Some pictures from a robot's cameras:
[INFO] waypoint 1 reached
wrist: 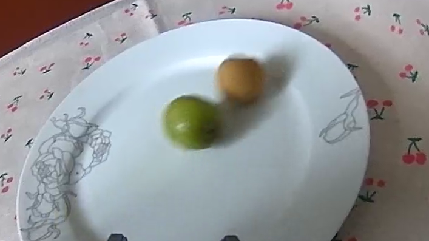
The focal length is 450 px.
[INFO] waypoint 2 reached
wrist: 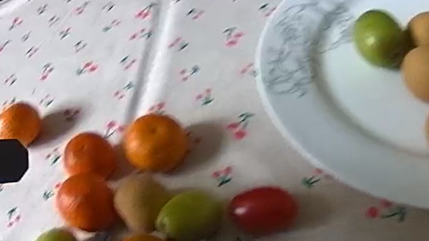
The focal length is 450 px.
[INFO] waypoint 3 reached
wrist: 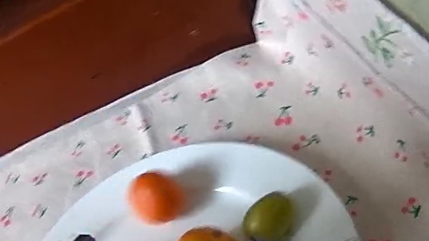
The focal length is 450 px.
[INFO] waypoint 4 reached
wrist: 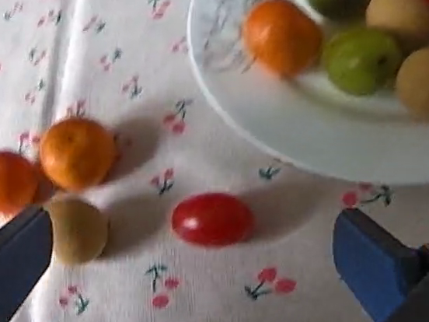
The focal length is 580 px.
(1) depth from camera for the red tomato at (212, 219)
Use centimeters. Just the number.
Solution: 20.3
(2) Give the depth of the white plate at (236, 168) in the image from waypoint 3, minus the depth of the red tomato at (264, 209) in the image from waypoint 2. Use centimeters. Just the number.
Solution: 8.2
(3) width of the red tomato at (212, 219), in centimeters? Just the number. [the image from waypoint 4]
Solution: 2.1
